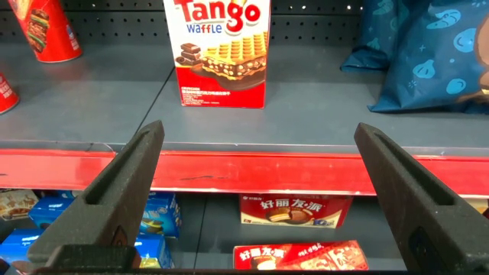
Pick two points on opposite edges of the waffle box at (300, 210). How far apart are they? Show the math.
Actual size ≈ 26.4 cm
Edge pixels: (241, 208), (347, 212)
Size in pixels = √((347 − 241)² + (212 − 208)²) = 106 px
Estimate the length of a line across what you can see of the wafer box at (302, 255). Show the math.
Actual size ≈ 26.1 cm
Edge pixels: (234, 255), (364, 255)
Size in pixels = 364 − 234 = 130 px
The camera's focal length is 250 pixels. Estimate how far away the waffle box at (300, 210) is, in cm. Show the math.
Depth = focal length × actual size / size in pixels = 250 × 26.4 / 106 = 62.3 cm
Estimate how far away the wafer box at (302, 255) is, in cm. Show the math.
Depth = focal length × actual size / size in pixels = 250 × 26.1 / 130 = 50.2 cm
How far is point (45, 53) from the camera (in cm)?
42.1
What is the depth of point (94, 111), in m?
0.310
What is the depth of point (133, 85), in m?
0.359
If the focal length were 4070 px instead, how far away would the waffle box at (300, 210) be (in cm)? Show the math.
Depth = focal length × actual size / size in pixels = 4070 × 26.4 / 106 = 1013.7 cm
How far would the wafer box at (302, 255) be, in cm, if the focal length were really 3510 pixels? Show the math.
Depth = focal length × actual size / size in pixels = 3510 × 26.1 / 130 = 704.7 cm
